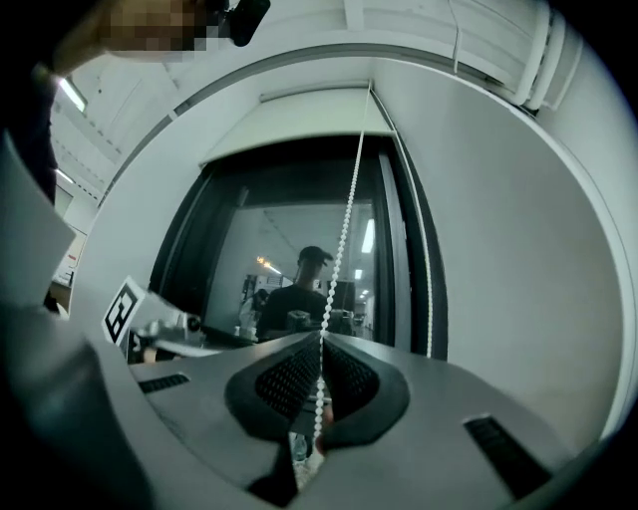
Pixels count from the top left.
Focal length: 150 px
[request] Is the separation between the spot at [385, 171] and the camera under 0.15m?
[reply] No.
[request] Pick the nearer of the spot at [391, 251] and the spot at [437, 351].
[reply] The spot at [437, 351].
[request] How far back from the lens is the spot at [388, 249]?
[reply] 0.301m.
